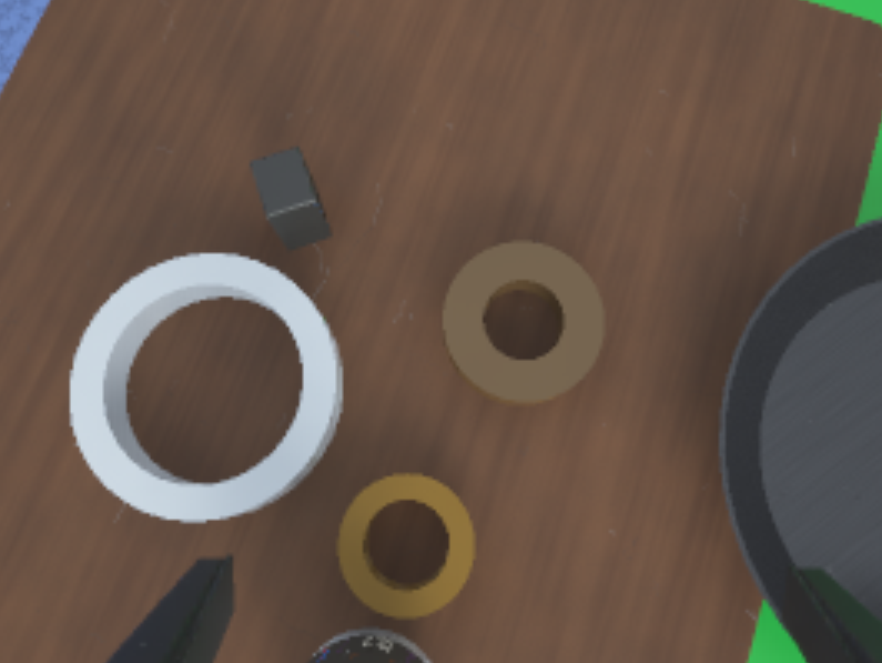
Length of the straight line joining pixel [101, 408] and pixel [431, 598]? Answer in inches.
Approximately 5.6 inches.
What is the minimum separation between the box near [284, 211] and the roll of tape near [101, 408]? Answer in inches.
Approximately 0.5 inches.
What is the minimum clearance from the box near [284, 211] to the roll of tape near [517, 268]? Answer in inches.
Approximately 2.2 inches.
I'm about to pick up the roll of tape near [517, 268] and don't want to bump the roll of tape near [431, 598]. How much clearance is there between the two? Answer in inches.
Approximately 1.5 inches.
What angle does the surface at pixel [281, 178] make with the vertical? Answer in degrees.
Approximately 90°.
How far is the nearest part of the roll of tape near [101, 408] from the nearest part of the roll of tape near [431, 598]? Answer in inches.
Approximately 0.9 inches.
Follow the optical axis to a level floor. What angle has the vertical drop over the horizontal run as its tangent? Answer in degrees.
Approximately 81°.
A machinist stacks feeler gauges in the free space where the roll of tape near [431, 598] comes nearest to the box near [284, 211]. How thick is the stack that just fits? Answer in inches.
Approximately 4.0 inches.
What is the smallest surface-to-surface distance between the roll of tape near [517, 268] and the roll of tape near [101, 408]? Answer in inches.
Approximately 1.7 inches.
